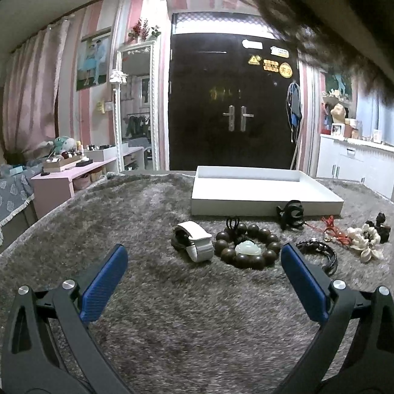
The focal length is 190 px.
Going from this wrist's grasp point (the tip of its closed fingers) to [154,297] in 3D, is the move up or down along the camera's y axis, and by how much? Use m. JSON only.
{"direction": "down", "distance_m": 0.073}

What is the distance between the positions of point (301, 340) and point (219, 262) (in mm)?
137

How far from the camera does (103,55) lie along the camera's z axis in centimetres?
132.3

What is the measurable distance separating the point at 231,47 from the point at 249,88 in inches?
21.10

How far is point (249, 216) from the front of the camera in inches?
13.32

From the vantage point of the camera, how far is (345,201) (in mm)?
398

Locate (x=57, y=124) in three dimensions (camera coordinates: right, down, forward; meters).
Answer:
(-1.632, -0.826, 1.613)

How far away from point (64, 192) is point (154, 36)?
1.57 meters

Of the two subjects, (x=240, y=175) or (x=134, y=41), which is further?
(x=134, y=41)

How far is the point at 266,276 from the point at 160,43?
6.405 ft

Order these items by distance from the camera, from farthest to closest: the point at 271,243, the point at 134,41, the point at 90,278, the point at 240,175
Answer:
the point at 134,41 → the point at 240,175 → the point at 271,243 → the point at 90,278

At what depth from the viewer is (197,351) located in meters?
0.12

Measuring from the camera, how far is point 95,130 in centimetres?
163.4

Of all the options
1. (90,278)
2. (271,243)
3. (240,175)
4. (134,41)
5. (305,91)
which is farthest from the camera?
(305,91)

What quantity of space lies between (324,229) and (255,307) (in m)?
0.22

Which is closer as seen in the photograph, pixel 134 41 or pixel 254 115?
pixel 134 41

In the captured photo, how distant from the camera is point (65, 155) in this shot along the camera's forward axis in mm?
1240

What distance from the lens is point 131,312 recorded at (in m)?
0.15

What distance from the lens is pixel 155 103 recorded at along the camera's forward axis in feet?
4.94

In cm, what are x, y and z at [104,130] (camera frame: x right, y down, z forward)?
(-92.4, -65.7, 162.9)

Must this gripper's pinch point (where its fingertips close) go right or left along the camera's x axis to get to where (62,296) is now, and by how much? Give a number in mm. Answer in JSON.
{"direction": "left", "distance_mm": 60}

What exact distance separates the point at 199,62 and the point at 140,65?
0.63 metres

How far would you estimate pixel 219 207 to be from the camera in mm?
333

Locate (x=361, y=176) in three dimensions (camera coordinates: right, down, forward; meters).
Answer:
(1.178, -0.141, 0.953)

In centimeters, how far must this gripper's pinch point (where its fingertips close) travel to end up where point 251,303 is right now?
9.7

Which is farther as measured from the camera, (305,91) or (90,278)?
(305,91)

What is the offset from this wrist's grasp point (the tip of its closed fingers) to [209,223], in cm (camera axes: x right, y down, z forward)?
(1.6, 1.3, 18.9)
